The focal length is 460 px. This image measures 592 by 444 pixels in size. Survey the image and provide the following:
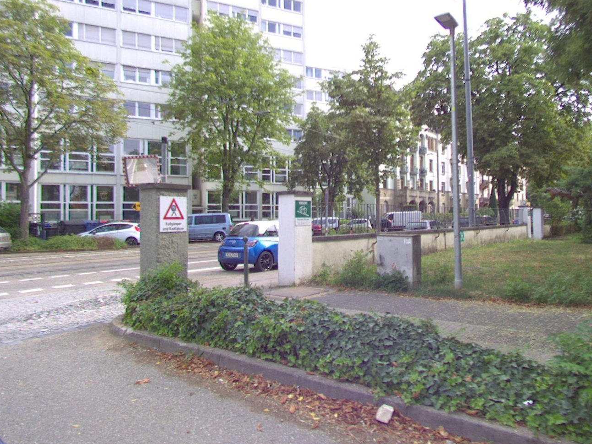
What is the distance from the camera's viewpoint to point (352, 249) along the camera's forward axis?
29.0ft

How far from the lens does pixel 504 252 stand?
1441cm

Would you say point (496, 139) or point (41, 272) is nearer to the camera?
point (41, 272)

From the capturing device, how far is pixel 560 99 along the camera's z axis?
3348 centimetres

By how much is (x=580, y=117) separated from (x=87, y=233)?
3245 cm

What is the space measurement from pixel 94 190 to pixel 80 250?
1451cm

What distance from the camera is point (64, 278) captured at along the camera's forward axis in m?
12.9

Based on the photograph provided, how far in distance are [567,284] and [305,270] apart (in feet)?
15.8

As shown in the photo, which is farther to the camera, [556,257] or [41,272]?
[41,272]

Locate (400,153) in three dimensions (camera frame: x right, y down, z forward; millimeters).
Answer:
(4762, -3034, 20291)

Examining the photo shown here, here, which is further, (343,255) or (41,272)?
(41,272)

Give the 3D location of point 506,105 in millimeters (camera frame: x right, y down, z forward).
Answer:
(13031, -7045, 26935)

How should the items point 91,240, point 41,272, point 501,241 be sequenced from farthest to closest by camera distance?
point 91,240, point 501,241, point 41,272

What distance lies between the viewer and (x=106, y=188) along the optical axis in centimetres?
3950

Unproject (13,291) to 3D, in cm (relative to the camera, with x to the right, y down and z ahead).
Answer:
(-638, 152, 1119)

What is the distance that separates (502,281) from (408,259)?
1.86 m

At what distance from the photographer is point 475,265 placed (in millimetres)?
10875

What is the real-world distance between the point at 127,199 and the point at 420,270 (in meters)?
38.2

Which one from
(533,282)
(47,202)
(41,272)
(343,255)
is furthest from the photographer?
(47,202)

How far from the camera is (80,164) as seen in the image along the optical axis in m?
37.2

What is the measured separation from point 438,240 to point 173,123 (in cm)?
2562

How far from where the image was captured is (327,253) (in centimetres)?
1005

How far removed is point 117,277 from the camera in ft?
43.7
